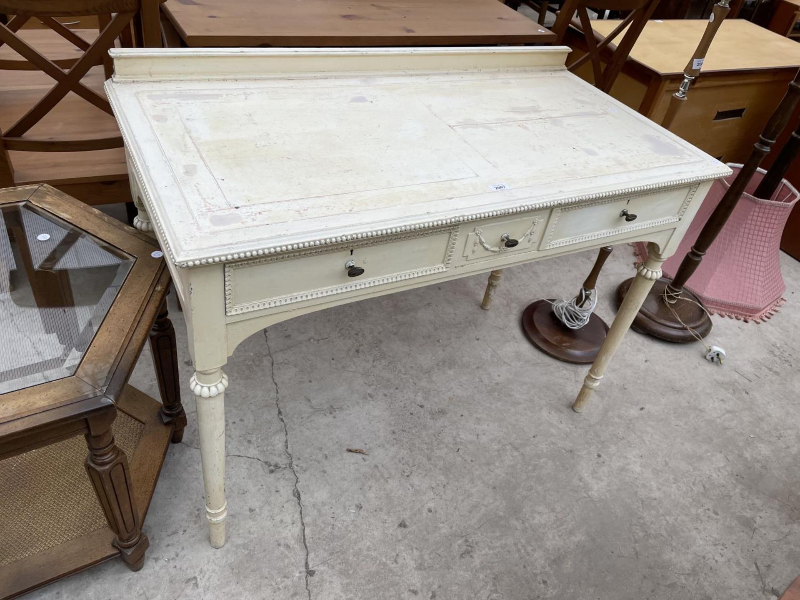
What is the Euclidean distance between the wooden lamp stand located at (563, 334) and the lamp base located at (666, 317)?
=> roughly 1.3 feet
How far back from the lens is the wooden lamp stand located at (563, 334)?
=> About 8.3 feet.
Okay, how far behind the white painted side table located at (380, 186) does the lamp base located at (666, 317) sit?
=> Depth difference is 3.7 feet.
Please report the distance between the lens and point (407, 506).
=> Somewhere near 6.4 feet.
Farther one, point (368, 411) or point (753, 373)?
=> Point (753, 373) is more distant.
Point (528, 156) is how far from the camera?
=> Around 5.6 feet.
